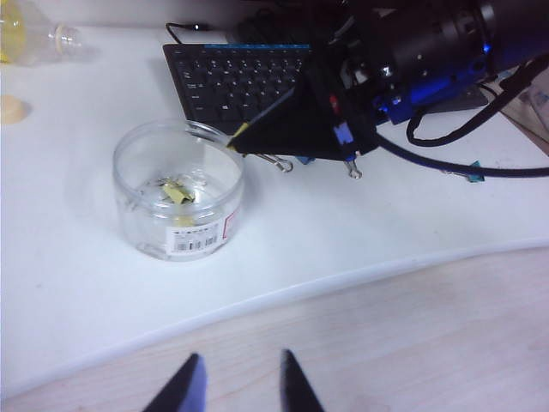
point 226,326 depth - 0.348 metres
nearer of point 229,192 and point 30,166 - Point 229,192
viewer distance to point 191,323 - 0.291 metres
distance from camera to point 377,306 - 0.392 metres
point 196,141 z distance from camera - 0.340 metres
